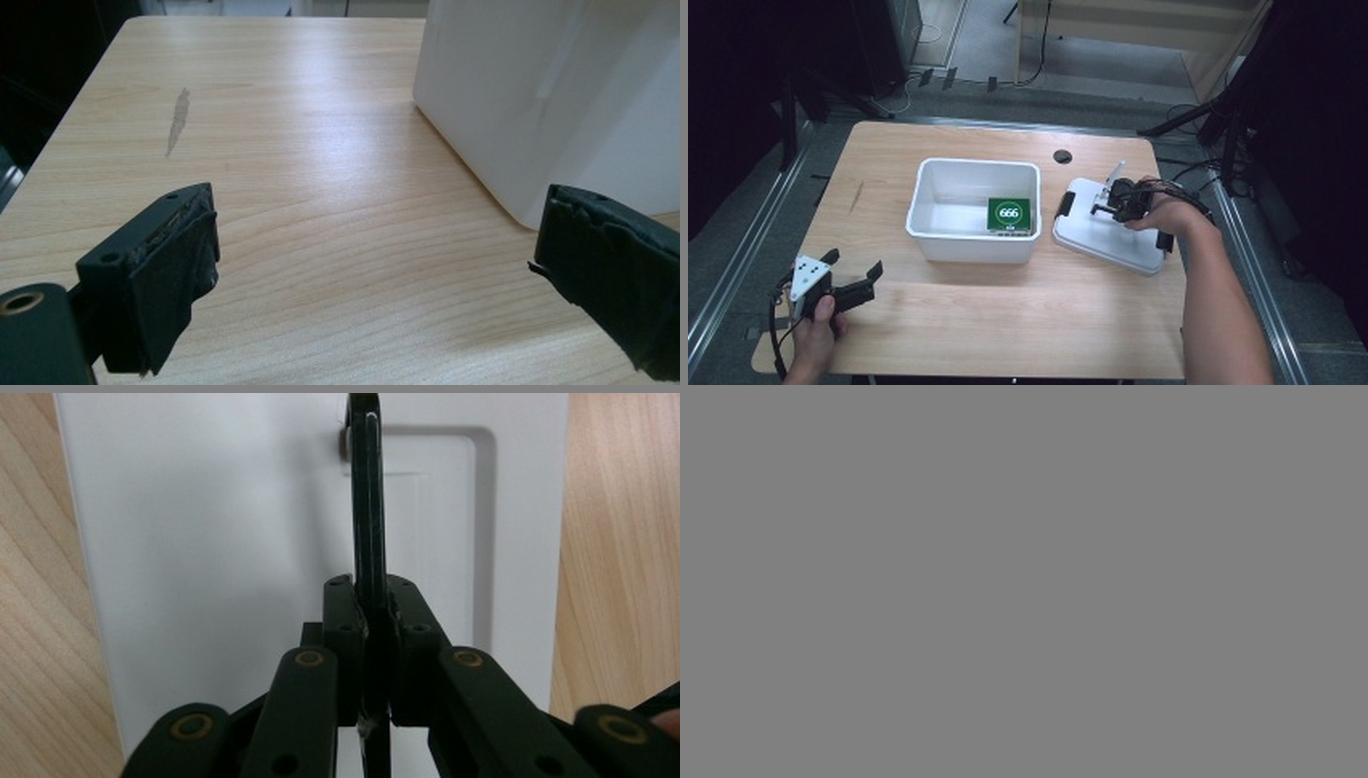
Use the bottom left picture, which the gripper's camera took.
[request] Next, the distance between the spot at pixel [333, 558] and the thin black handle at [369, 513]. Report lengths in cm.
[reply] I get 6.5 cm.
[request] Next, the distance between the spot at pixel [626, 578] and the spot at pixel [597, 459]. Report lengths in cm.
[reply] I get 6.8 cm.
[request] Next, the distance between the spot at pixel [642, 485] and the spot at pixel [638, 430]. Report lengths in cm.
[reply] I get 2.7 cm.
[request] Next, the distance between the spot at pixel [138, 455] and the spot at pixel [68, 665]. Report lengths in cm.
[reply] I get 8.8 cm.
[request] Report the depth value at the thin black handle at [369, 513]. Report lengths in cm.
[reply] Roughly 8.2 cm.
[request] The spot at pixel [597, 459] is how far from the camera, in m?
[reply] The depth is 0.172 m.
